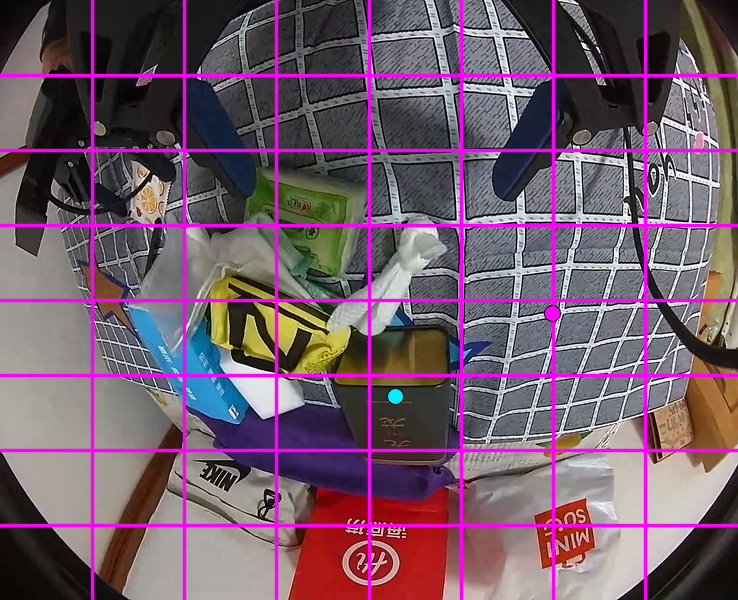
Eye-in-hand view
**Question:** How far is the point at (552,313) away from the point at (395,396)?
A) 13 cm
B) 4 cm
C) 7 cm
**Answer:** A

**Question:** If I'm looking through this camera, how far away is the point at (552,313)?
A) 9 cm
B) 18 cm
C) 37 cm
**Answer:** B

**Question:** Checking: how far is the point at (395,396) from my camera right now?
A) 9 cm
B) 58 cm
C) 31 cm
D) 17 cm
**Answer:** D

